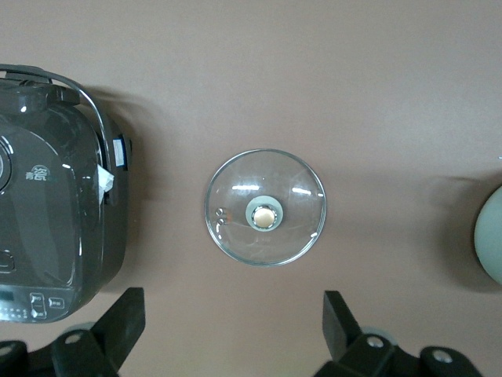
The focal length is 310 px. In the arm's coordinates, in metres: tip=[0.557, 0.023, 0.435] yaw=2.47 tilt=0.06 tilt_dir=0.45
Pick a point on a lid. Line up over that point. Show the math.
Lid: at (47, 220)
Spot straight below the gripper: (254, 191)
Offset right in the picture ≈ -0.287 m
Offset up in the picture ≈ -0.010 m
Picture right, in the arm's axes = (cos(yaw), sin(yaw)) = (cos(2.47), sin(2.47)) = (-0.783, 0.622)
Picture up, in the arm's axes = (-sin(yaw), cos(yaw)) = (-0.622, -0.783)
Move = offset right × picture right + offset up × picture up = -0.287 × (-0.783, 0.622) + (-0.010) × (-0.622, -0.783) = (0.231, -0.171) m
Target = tip + move = (0.557, 0.023) + (0.231, -0.171) = (0.788, -0.148) m
Length of the move = √(0.231² + (-0.171)²) = 0.287 m
Lined up before the move (within 0.02 m)? 0.287 ≥ 0.02, so no
